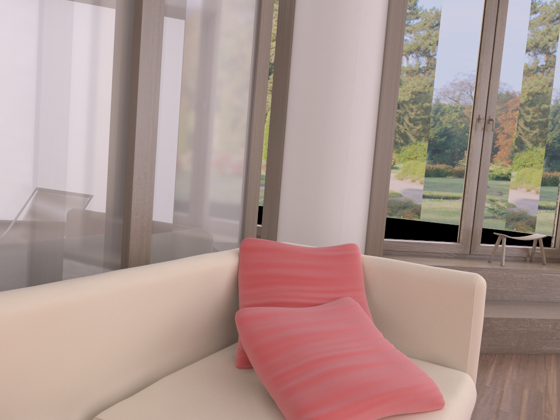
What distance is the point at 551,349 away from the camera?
10.4 feet

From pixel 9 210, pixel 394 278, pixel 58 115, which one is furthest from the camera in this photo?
pixel 394 278

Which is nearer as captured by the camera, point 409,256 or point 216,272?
point 216,272

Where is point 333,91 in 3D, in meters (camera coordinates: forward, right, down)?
(3.24, 0.36, -0.79)

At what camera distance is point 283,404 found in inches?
47.7

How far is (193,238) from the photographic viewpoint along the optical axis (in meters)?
1.93

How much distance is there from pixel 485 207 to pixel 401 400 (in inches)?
116

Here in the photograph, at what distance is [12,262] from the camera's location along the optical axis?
133 cm

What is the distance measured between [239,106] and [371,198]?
1.43m

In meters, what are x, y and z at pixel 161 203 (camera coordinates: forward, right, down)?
(1.74, -0.43, -0.02)

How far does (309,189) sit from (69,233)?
2.07m

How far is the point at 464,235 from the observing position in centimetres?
381

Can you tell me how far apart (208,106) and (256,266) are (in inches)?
26.3

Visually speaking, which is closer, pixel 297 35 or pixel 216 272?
pixel 216 272

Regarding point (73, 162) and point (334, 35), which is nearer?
point (73, 162)

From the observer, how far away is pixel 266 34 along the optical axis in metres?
2.19

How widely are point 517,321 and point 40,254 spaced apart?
9.36ft

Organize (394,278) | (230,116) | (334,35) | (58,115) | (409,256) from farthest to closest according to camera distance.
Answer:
(409,256) → (334,35) → (230,116) → (394,278) → (58,115)

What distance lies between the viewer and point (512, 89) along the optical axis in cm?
378

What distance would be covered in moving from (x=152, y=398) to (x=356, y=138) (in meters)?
2.31

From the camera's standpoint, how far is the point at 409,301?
1.78 metres

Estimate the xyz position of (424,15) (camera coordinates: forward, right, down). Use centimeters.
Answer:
(359, 107, -144)

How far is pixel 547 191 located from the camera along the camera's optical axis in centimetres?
393
